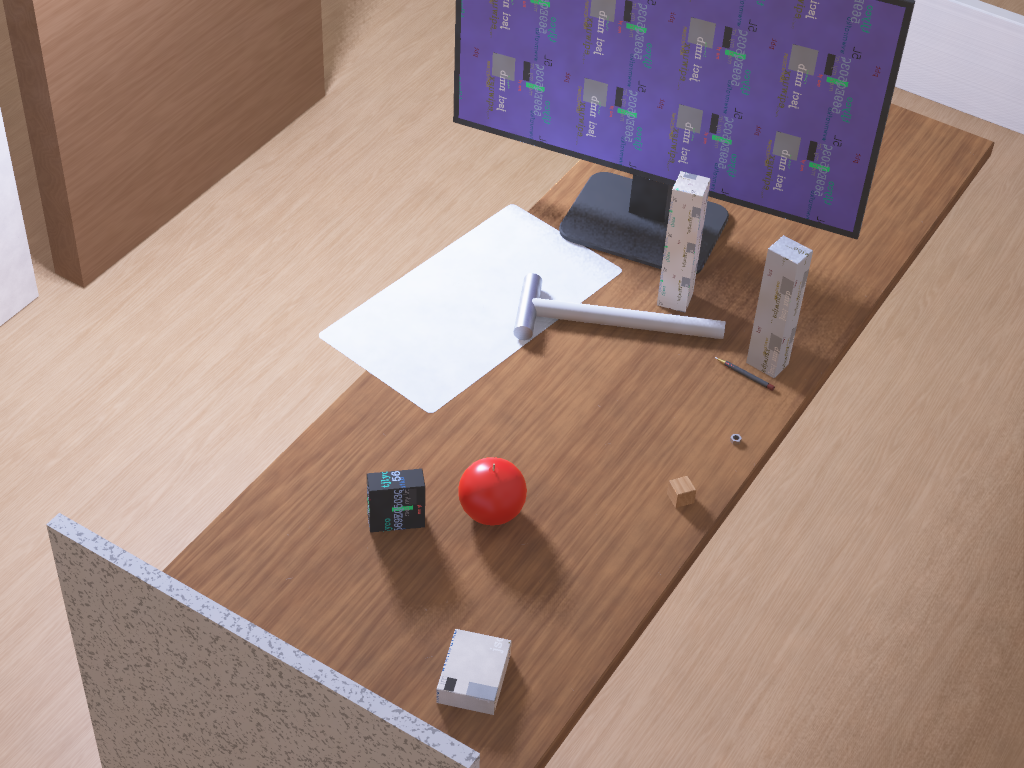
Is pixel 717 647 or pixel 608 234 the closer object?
pixel 608 234

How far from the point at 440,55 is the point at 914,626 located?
1887mm

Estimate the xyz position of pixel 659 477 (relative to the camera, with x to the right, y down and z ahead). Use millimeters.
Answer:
(188, 119, 2197)

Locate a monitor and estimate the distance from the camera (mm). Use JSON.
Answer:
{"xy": [689, 104], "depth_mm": 2371}

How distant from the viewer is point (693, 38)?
2.30 m

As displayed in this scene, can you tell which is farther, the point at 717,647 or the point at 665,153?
the point at 717,647

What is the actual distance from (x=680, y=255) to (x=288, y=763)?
0.90 m

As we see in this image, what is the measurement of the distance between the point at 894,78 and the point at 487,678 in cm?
93.3

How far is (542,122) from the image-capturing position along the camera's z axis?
249.4 centimetres

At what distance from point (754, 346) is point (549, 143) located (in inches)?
17.60

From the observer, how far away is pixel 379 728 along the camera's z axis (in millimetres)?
1687

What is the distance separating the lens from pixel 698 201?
227.9 cm

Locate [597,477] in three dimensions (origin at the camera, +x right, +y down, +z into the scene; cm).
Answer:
(10.8, 11.9, 219.3)

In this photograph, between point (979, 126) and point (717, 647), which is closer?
point (717, 647)

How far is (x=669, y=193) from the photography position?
8.246 ft

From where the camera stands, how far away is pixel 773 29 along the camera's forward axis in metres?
2.24

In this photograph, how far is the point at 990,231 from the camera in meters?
3.77

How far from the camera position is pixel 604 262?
2.49m
